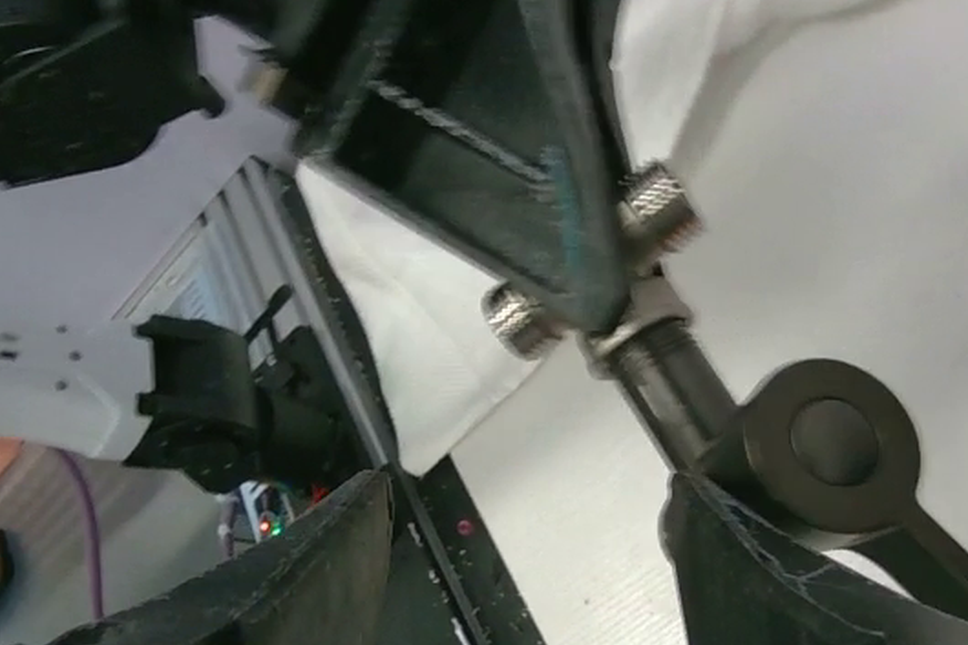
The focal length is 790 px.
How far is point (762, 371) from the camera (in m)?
0.40
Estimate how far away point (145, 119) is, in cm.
24.9
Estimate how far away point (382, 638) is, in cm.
48.2
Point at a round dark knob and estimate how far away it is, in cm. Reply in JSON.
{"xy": [833, 437], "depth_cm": 13.2}
